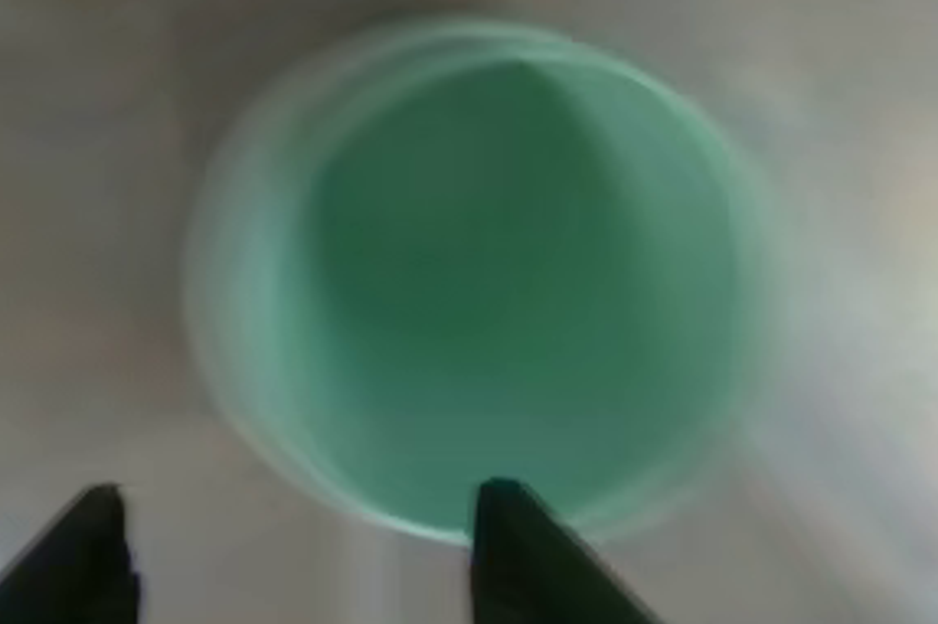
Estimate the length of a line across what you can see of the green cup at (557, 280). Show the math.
Real span ≈ 13.2 cm
Opposite edges: (191, 280), (756, 280)
Apparent span = 756 − 191 = 565 px
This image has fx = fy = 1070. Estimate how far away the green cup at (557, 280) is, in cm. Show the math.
Depth = focal length × real span ÷ apparent span = 1070 × 13.2 ÷ 565 = 25.0 cm
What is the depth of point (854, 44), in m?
0.235
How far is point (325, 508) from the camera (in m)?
0.260
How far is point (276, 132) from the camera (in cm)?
23.8
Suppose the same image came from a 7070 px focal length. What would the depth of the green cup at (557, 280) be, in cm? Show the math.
Depth = focal length × real span ÷ apparent span = 7070 × 13.2 ÷ 565 = 165.2 cm
